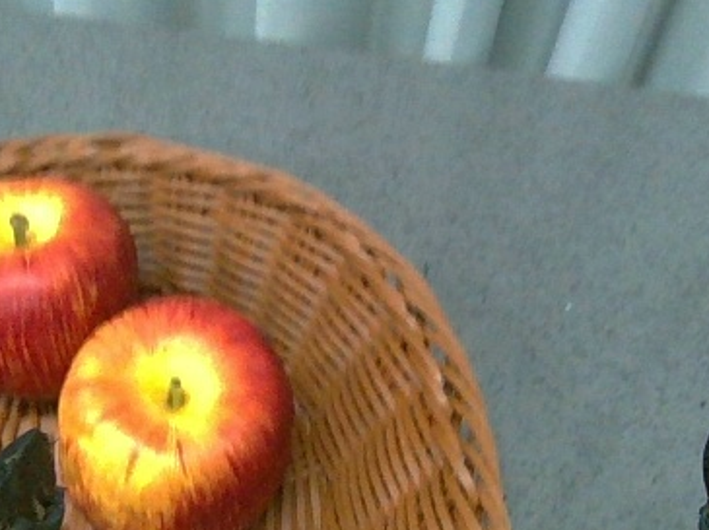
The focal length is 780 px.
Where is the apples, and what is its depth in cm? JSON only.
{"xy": [175, 424], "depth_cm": 20.3}
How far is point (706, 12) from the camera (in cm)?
48.5
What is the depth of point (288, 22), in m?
0.502
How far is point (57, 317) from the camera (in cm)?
22.8
